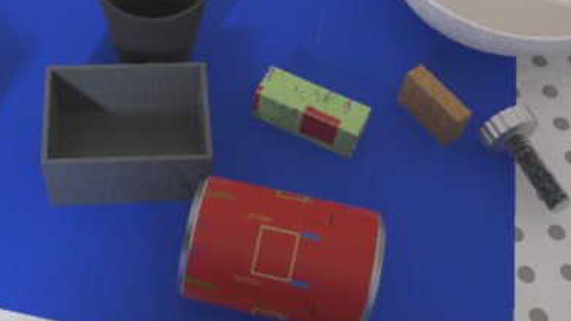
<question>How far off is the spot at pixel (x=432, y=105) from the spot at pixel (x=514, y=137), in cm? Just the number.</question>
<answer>5.8</answer>
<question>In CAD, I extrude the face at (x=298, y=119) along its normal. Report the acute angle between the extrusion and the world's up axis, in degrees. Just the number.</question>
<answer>89</answer>
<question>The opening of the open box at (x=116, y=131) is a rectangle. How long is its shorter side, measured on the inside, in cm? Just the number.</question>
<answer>6.8</answer>
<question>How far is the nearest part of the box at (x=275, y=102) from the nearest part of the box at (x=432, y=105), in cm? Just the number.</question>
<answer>3.9</answer>
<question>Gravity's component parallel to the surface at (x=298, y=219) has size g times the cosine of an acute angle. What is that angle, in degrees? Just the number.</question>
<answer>81</answer>
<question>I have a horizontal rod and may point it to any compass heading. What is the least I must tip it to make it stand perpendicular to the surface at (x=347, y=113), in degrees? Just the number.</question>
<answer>90</answer>
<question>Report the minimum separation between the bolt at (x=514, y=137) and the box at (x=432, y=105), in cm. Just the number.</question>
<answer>0.9</answer>
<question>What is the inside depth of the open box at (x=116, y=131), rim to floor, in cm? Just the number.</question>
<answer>4.9</answer>
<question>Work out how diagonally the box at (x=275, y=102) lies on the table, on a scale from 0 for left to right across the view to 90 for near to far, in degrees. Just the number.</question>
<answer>24</answer>
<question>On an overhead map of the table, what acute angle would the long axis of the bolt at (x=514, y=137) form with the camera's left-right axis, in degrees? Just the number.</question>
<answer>65</answer>
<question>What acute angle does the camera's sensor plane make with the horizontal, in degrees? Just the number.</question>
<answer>33</answer>
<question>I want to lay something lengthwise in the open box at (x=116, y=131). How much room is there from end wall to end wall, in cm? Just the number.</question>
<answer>9.7</answer>
